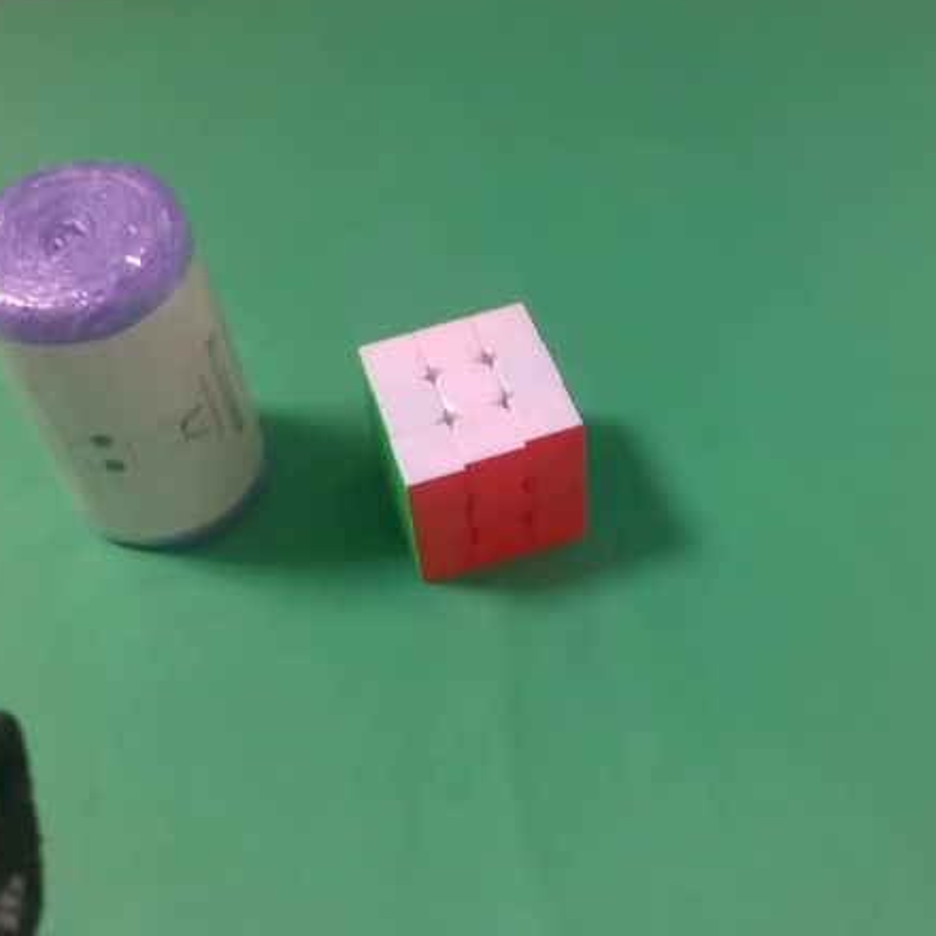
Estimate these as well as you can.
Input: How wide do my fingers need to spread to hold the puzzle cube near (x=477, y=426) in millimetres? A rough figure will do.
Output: 58 millimetres
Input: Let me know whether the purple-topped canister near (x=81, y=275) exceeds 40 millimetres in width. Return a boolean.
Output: true
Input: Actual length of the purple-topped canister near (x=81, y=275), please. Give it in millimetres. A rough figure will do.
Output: 126 millimetres
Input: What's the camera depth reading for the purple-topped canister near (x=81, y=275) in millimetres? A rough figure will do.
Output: 347 millimetres
